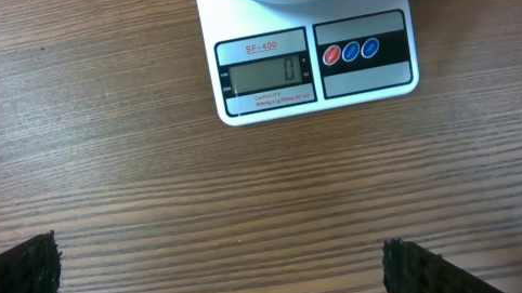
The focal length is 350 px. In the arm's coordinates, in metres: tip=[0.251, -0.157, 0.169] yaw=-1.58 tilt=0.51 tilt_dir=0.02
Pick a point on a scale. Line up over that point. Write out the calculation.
Scale: pixel (320, 55)
Where the gripper would land: (233, 189)
Offset right in the image ~ 0.063 m
Offset up in the image ~ 0.100 m
Image right, in the arm's axes = (cos(yaw), sin(yaw)) = (cos(-1.58), sin(-1.58)) = (-0.009, -1.000)
Image up, in the arm's axes = (-sin(yaw), cos(yaw)) = (1.000, -0.009)
Move = offset right * image right + offset up * image up = 0.063 * (-0.009, -1.000) + 0.100 * (1.000, -0.009) = (0.099, -0.064) m
Target = tip + move = (0.251, -0.157) + (0.099, -0.064) = (0.350, -0.221) m
Distance to move = sqrt(0.099**2 + (-0.064)**2) = 0.118 m
Lined up already (within 0.02 m)? 0.118 >= 0.02, so no
